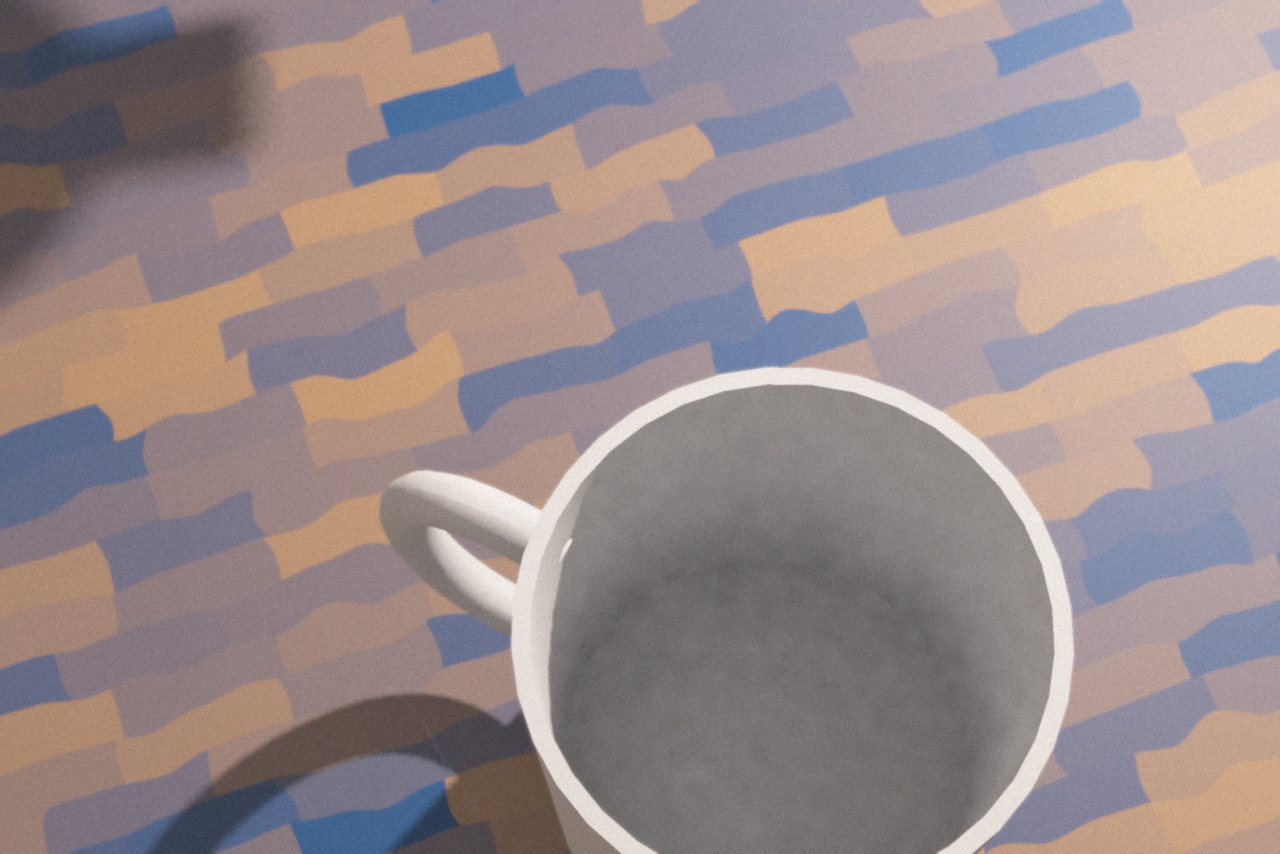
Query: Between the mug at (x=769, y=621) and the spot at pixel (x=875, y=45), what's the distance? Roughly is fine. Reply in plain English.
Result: The distance of the mug at (x=769, y=621) from the spot at pixel (x=875, y=45) is about 145 mm.
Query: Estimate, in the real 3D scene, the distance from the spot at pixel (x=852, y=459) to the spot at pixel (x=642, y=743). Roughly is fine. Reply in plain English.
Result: The direct distance between the spot at pixel (x=852, y=459) and the spot at pixel (x=642, y=743) works out to 89 mm.
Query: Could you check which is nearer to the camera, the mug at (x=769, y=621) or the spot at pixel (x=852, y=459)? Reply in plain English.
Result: Between the spot at pixel (x=852, y=459) and the mug at (x=769, y=621), the nearer to the camera turns out to be the spot at pixel (x=852, y=459).
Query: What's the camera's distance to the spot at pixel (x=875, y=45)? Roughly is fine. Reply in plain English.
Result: From the viewpoint of this photo, the spot at pixel (x=875, y=45) is 481 mm away.
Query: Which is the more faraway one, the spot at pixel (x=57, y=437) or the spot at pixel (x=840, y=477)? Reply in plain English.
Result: Comparing the spot at pixel (x=57, y=437) with the spot at pixel (x=840, y=477), the object at greater depth is the spot at pixel (x=57, y=437).
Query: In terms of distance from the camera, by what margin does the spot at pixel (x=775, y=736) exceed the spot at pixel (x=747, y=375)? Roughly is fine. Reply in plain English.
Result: The depth of the spot at pixel (x=775, y=736) minus the depth of the spot at pixel (x=747, y=375) comes out to 82 mm.
